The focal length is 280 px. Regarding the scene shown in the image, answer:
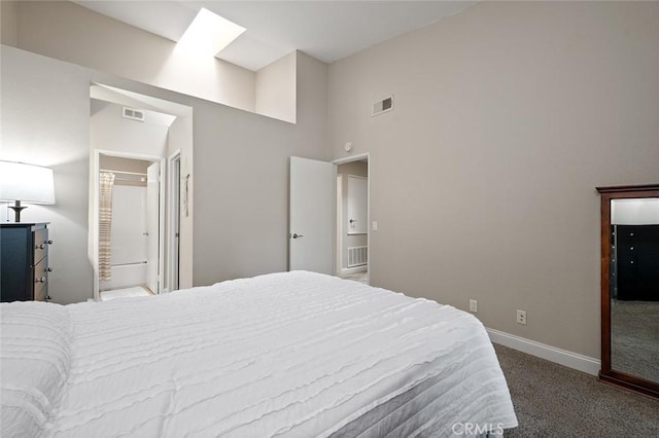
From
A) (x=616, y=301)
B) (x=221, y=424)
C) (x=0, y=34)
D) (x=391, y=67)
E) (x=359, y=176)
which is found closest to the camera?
(x=221, y=424)

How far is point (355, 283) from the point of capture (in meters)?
2.01

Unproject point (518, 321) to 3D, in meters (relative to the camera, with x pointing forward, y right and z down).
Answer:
(2.59, 1.72, 0.93)

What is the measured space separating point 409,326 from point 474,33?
3.11 metres

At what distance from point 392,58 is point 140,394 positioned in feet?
13.2

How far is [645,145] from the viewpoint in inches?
79.4

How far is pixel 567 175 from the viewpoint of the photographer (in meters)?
2.34

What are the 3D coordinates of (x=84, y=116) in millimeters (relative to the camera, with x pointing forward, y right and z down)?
(2830, -2430, -1018)

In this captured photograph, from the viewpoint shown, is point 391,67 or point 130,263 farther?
point 130,263

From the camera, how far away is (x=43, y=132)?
260cm

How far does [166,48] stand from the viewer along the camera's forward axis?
3.75 meters

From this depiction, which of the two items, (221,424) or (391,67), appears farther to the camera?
(391,67)

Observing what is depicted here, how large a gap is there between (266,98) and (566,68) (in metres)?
3.73

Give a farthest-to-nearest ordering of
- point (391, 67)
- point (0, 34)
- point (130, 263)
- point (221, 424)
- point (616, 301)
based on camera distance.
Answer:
1. point (130, 263)
2. point (391, 67)
3. point (0, 34)
4. point (616, 301)
5. point (221, 424)

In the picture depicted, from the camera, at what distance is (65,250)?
9.02 ft

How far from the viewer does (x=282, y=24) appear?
338cm

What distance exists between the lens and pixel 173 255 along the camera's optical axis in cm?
400

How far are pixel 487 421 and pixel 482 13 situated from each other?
3451 millimetres

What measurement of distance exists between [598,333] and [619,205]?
3.24 feet

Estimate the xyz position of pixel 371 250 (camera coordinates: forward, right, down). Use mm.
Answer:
(3838, 562, 423)

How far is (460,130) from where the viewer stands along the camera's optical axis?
2.98 meters

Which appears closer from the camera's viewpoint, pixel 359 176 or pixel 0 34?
pixel 0 34

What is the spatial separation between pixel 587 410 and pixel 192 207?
12.0 feet
